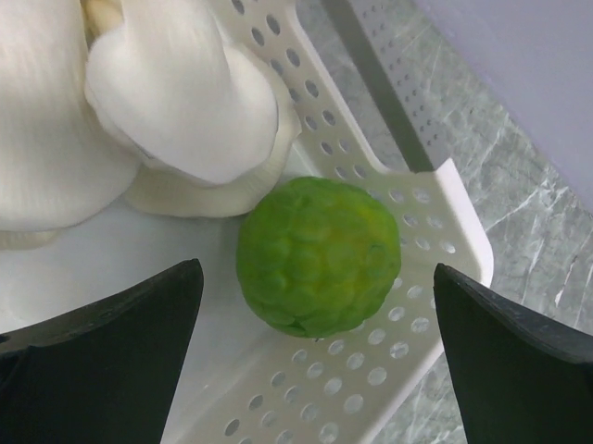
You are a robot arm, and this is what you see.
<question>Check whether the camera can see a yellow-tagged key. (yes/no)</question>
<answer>no</answer>
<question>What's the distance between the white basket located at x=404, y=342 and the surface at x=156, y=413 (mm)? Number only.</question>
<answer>97</answer>
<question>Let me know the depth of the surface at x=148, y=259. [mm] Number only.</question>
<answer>186</answer>
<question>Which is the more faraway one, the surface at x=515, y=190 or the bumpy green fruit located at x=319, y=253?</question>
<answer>surface at x=515, y=190</answer>
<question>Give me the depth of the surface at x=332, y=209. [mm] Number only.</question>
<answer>154</answer>
